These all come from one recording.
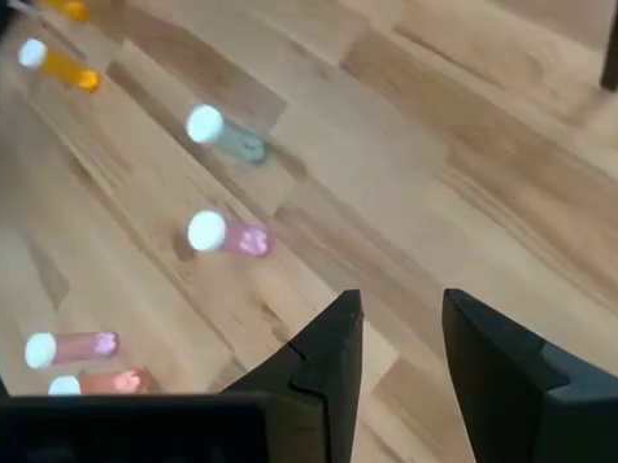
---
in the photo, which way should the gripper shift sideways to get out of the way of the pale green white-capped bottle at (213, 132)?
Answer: Right
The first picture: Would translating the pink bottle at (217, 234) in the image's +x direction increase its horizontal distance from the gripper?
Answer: No
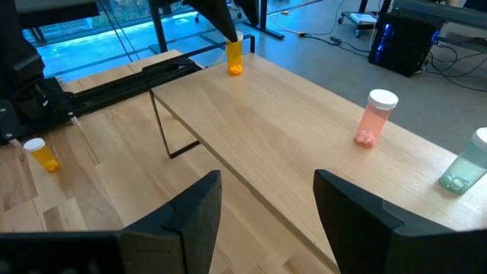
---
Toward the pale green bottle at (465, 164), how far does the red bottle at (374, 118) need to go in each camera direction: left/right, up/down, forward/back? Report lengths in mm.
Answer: 63 millimeters to the right, then 44 millimeters down, then 35 millimeters back
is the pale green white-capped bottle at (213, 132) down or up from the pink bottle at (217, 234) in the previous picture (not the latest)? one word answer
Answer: Up
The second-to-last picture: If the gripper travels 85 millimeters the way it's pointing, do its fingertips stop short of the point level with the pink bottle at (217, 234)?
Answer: Yes
